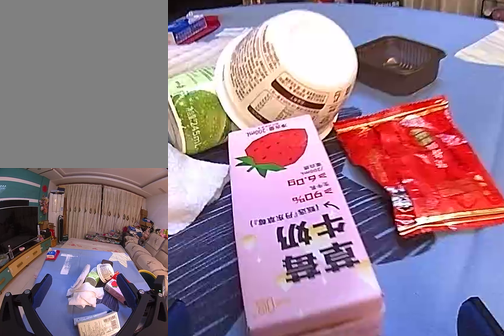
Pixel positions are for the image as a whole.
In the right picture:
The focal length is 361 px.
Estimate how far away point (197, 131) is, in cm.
22.1
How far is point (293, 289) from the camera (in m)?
0.122
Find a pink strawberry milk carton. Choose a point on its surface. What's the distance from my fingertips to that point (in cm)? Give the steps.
Where the fingertips would meet: at (324, 305), depth ≈ 12.9 cm
Pink strawberry milk carton: at (300, 233), depth ≈ 13.9 cm
Forward = object depth - fingertip depth = 13.9 - 12.9 = 1.0 cm
Right of the fingertips ≈ -0.9 cm
Down from the fingertips ≈ -2.6 cm
Total distance = √(forward² + right² + down²) = √(1.0² + (-0.9)² + (-2.6)²) = 2.9 cm
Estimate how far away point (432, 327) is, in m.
0.144
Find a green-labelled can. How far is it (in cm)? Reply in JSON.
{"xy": [194, 110], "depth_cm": 21.2}
